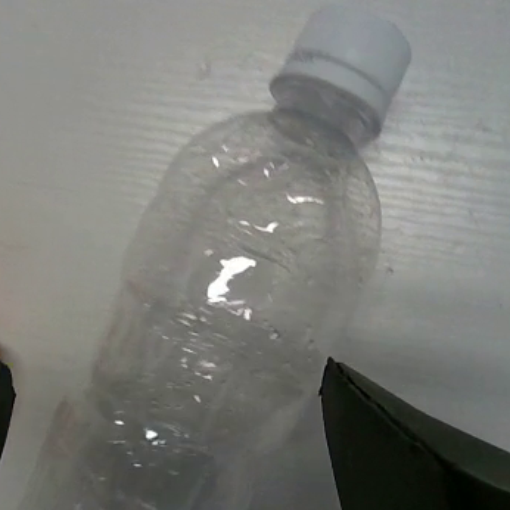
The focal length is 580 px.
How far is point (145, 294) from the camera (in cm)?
19.8
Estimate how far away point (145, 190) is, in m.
0.196
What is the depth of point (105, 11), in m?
0.193
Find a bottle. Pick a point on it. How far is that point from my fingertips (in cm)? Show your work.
Where the fingertips would meet: at (166, 376), depth ≈ 14.9 cm
Bottle: at (251, 258), depth ≈ 19.1 cm
Ahead = object depth − fingertip depth = 19.1 − 14.9 = 4.2 cm
Right of the fingertips ≈ 2.6 cm
Down from the fingertips ≈ -3.4 cm
Distance = √(ahead² + right² + down²) = √(4.2² + 2.6² + (-3.4)²) = 6.0 cm
